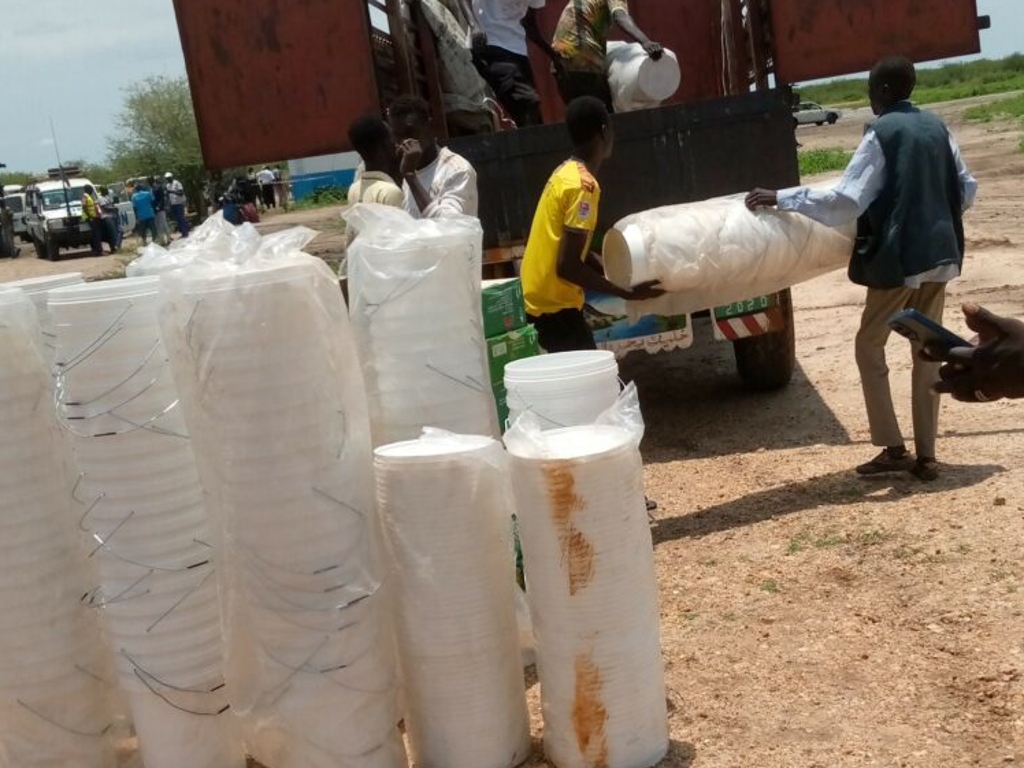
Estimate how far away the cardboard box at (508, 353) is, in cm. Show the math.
Endpoints: (489, 368), (540, 348)
Real span ≈ 22.4 cm
Apparent span = √((540 - 489)² + (368 - 348)²) = 55 px
Focal length ≈ 1250 px
Depth = focal length × real span / apparent span = 1250 × 22.4 / 55 = 509.1 cm
